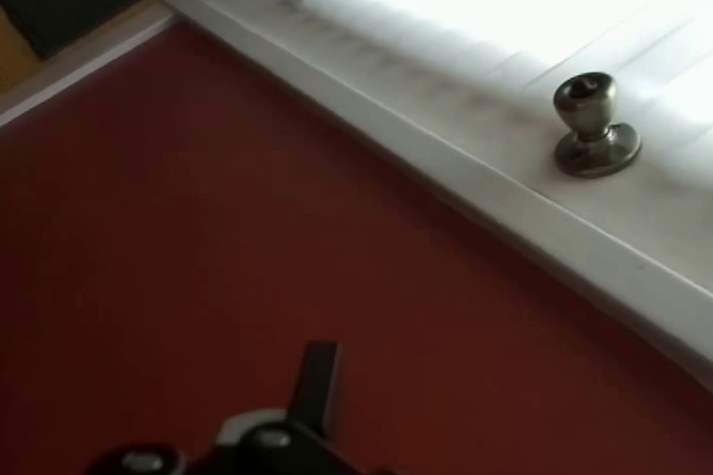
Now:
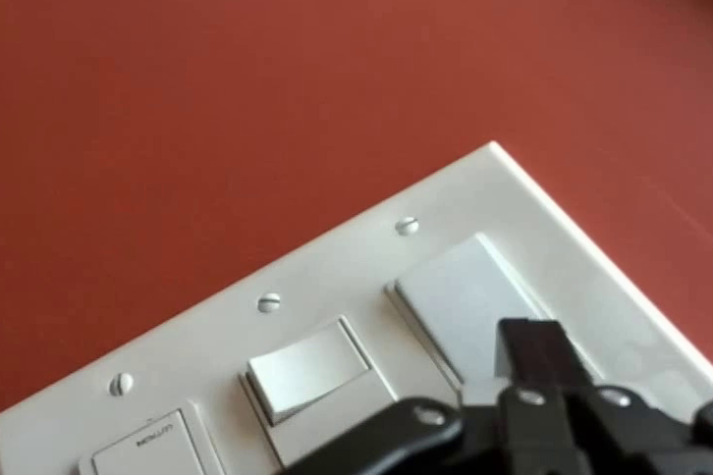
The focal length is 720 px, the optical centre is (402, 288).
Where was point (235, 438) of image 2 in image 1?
out of view
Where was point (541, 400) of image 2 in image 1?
on the gripper
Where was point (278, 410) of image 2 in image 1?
out of view
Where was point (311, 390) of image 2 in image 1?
out of view
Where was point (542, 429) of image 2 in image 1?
on the gripper
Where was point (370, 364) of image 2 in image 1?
out of view
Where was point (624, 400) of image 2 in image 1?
on the gripper
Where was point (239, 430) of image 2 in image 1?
out of view
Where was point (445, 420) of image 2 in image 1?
on the gripper
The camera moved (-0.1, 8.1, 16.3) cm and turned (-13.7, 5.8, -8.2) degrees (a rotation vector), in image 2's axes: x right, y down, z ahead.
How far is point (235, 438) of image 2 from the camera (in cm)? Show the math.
Match in image 1: out of view, so can't triangulate
Depth ~ 19.3 cm
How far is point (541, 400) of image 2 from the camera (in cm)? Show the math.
Match in image 1: it moves with the camera, so can't triangulate
Depth ~ 12.6 cm
